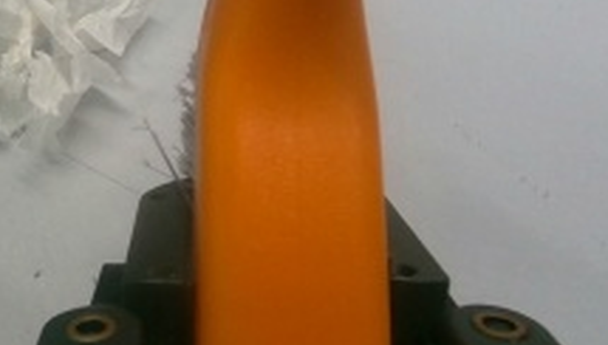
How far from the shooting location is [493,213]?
0.218m

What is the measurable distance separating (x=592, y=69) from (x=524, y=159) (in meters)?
0.056

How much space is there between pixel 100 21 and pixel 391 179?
149 millimetres

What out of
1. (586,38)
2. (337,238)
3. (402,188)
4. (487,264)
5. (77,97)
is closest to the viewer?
(337,238)

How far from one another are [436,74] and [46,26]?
0.552 feet

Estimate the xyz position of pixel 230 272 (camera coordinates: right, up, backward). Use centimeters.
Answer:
(-0.8, -1.1, -6.9)

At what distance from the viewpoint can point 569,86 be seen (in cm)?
25.5

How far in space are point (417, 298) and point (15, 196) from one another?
0.200 meters

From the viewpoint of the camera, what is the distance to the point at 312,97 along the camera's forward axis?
0.075m

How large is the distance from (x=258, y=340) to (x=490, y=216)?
0.163 metres

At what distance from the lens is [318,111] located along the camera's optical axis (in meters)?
0.075

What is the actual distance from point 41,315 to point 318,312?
0.160 metres

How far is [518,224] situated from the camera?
214mm

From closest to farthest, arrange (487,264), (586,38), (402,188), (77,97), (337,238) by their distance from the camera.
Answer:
(337,238) → (487,264) → (402,188) → (77,97) → (586,38)

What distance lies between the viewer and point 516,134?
0.241 metres

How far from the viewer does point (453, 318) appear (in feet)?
0.255

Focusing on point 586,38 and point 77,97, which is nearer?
point 77,97

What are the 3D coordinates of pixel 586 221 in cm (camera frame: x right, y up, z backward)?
(8.9, -1.6, -21.4)

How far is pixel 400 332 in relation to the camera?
8.0 cm

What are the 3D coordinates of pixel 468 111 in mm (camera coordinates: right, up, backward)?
(61, 23, -249)

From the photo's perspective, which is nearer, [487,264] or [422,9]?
[487,264]

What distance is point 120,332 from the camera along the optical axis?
68 millimetres

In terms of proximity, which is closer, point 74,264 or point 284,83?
point 284,83
